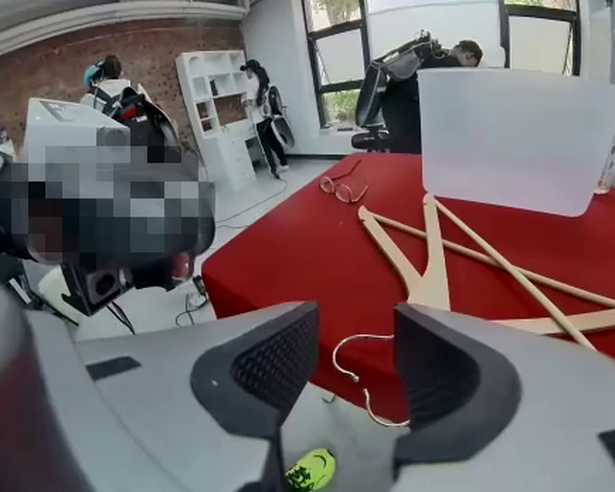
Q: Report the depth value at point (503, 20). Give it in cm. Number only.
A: 89.0
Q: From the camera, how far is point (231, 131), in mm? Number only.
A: 2748
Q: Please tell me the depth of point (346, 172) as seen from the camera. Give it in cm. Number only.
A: 55.9
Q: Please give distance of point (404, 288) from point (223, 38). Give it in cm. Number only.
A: 422.7
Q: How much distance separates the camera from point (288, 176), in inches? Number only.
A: 119.6
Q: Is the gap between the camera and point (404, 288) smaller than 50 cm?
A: yes
